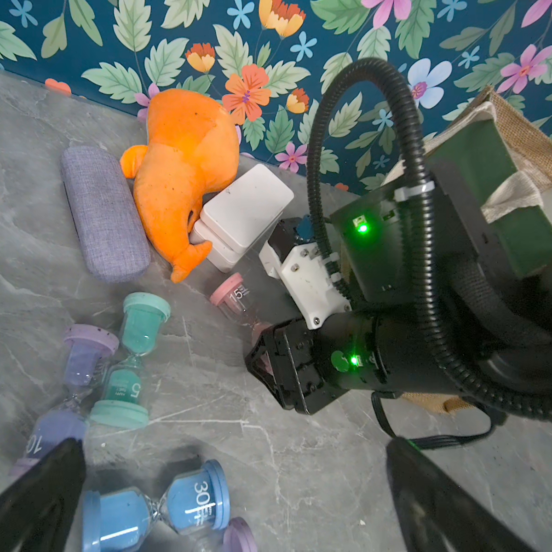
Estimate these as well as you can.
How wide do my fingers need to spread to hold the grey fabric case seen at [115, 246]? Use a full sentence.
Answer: The grey fabric case seen at [115, 246] is approximately 5.9 cm in width.
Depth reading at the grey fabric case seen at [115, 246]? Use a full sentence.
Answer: The grey fabric case seen at [115, 246] lies at roughly 29.1 cm from the camera.
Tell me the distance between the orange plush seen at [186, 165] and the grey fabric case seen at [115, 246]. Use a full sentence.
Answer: Going straight from the orange plush seen at [186, 165] to the grey fabric case seen at [115, 246] covers 11.5 cm.
